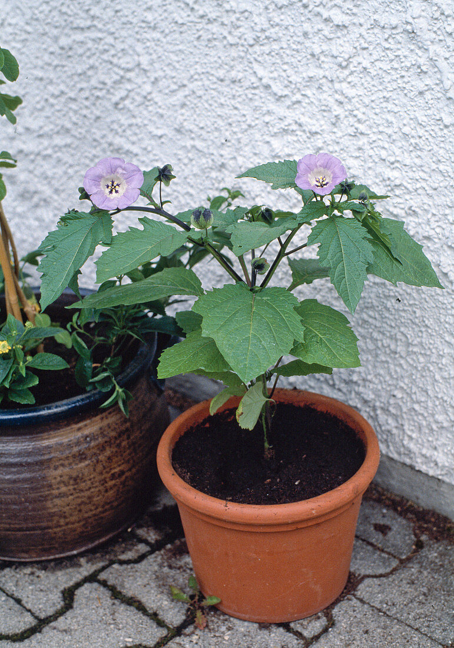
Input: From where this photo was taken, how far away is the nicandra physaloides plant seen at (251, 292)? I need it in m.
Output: 0.888 meters
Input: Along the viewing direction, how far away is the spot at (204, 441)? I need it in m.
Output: 1.052 meters
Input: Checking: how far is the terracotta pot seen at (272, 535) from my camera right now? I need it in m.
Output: 0.914 meters
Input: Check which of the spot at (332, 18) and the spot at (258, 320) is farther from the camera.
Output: the spot at (332, 18)
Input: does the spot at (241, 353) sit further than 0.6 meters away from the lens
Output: yes
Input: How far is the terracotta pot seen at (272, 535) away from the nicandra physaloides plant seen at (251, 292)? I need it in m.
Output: 0.286 meters
